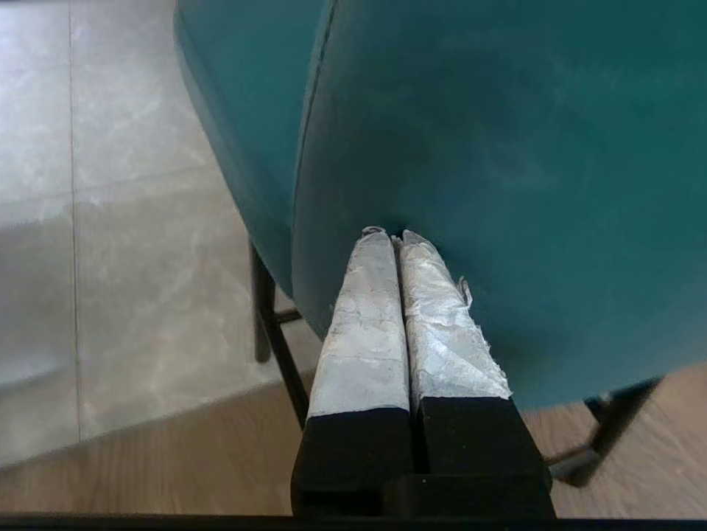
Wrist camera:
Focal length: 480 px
[INFO] depth to pixel (211, 417): 75.5cm.
[INFO] pixel (157, 483) ↔ pixel (175, 146) distance: 79.6cm.
[INFO] pixel (75, 116) distance from pixel (211, 417): 92.9cm.
[INFO] lens-to-pixel (157, 483) distance: 68.9cm.
